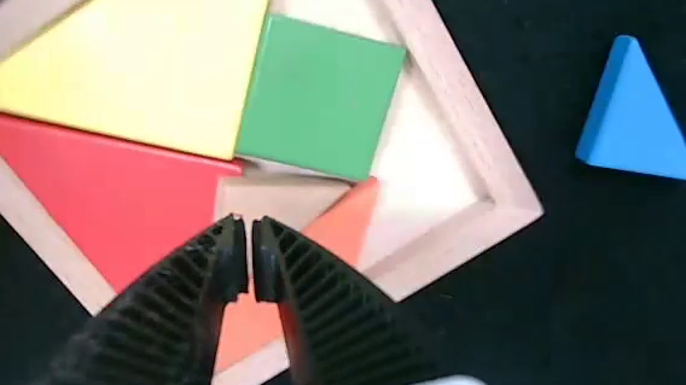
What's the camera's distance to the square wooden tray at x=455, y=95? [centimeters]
Looks like 14.5 centimeters.

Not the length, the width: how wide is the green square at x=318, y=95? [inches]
Probably around 1.4 inches.

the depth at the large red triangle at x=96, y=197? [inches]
About 5.7 inches from the camera.

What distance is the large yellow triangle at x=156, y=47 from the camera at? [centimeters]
Depth: 13.8 centimeters.

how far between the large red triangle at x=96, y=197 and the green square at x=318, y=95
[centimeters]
The distance is about 6.4 centimeters.

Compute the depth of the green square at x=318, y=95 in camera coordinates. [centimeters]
The green square at x=318, y=95 sits about 14.1 centimeters away.

